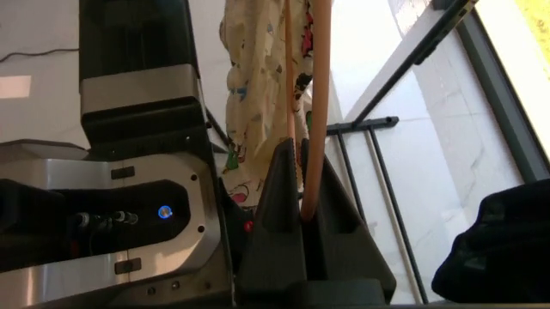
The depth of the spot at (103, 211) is 31.8cm.
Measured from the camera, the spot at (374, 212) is 104.7cm away.
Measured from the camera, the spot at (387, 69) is 110.0cm away.
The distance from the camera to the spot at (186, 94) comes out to 35.2cm.
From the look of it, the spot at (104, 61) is 36.1cm from the camera.
